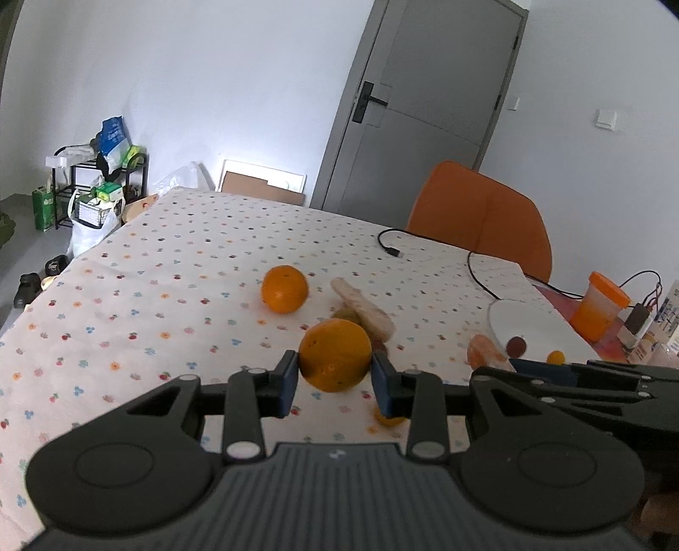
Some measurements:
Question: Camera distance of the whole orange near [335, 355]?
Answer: The depth is 14.0 centimeters.

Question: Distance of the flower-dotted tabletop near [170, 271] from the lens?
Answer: That's 27.7 centimeters.

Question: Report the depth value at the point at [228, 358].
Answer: I'd estimate 21.5 centimeters.

